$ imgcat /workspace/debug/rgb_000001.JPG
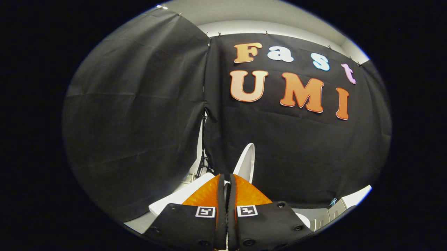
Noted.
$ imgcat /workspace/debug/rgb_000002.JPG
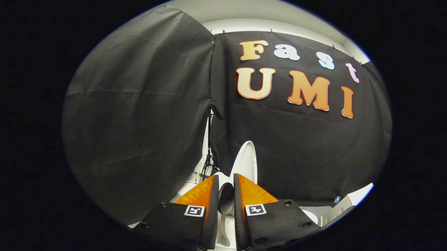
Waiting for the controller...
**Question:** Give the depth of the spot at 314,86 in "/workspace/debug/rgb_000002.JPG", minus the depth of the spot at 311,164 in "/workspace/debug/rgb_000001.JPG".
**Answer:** -4.6in

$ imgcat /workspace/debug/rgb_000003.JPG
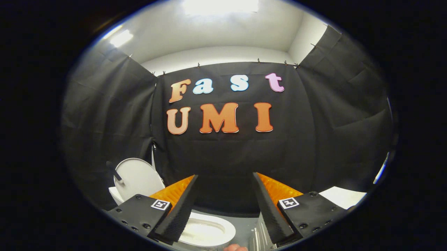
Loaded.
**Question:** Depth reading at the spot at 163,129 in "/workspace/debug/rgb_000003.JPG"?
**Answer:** 52.6in

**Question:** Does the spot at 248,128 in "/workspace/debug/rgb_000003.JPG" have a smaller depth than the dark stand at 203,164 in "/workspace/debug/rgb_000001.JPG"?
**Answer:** yes

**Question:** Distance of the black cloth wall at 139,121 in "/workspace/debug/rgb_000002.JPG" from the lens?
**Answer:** 19.3in

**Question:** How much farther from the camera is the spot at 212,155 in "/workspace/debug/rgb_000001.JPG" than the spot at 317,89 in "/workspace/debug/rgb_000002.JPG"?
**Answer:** 24.7in

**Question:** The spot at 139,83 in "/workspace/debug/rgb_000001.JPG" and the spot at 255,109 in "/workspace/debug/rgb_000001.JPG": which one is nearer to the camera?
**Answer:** the spot at 139,83 in "/workspace/debug/rgb_000001.JPG"

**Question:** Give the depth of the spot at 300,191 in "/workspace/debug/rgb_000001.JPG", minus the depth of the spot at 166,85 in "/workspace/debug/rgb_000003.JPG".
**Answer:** -21.6in

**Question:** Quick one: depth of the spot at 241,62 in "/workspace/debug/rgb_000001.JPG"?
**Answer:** 37.7in

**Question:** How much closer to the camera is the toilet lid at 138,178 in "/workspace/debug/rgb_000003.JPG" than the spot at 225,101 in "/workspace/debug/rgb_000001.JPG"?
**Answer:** 25.6in

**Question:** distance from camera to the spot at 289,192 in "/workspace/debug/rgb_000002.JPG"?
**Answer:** 37.3in

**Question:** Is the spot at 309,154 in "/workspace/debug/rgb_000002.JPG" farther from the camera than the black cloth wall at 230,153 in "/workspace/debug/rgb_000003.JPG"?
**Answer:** no

